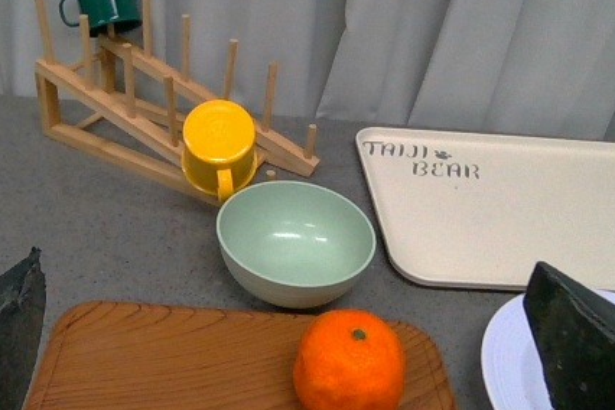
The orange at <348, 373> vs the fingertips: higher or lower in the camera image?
Lower.
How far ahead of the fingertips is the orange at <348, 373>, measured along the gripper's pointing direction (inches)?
Roughly 6.5 in.
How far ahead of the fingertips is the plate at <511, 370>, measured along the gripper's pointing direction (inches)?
Roughly 8.3 in.
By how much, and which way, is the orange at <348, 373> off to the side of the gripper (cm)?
Right: 6.5 cm.
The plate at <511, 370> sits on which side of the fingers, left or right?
Right.
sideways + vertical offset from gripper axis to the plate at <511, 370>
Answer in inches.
Right: 7.8 in; down: 10.5 in.
